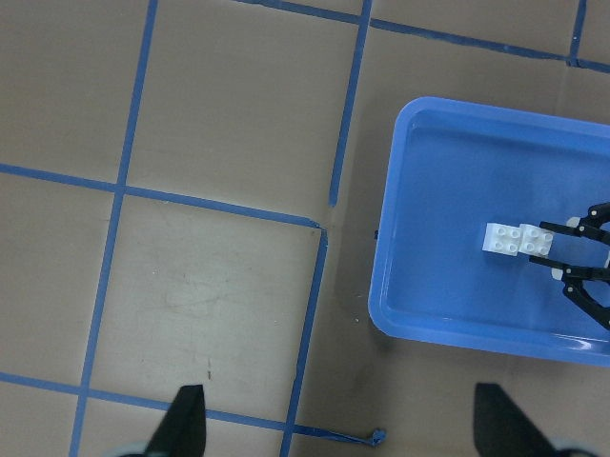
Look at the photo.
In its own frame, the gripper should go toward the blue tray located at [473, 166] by 0.177 metres to the right and 0.091 metres up.
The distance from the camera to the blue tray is 0.512 metres.
